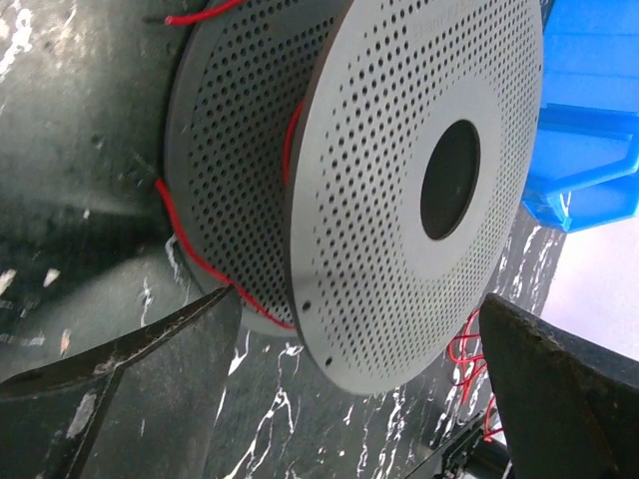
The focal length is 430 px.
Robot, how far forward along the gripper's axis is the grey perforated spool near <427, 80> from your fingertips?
56 mm

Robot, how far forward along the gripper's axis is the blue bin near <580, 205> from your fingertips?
253 mm

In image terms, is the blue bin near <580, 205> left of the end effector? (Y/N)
N

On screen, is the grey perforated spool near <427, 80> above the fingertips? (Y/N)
Y

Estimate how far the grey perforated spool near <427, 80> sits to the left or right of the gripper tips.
right 25 mm

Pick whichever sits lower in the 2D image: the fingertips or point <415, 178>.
the fingertips

